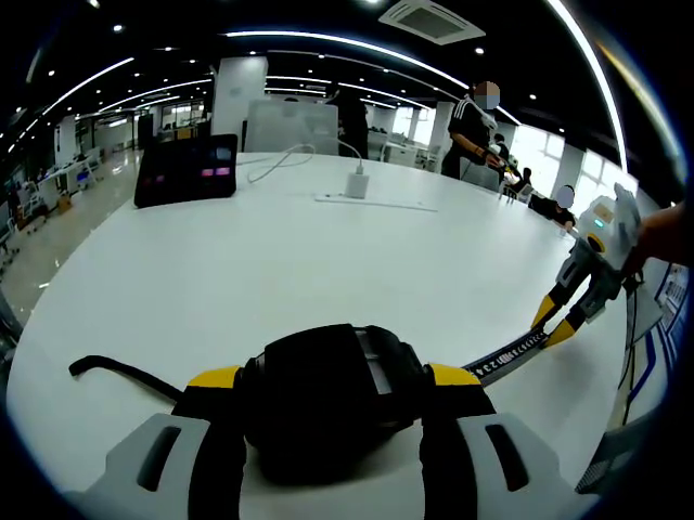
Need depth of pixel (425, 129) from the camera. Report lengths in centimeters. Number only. 511.9
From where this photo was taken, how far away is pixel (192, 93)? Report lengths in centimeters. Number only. 333.8
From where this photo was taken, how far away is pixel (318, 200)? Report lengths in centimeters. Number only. 43.8
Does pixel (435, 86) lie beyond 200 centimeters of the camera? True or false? True.
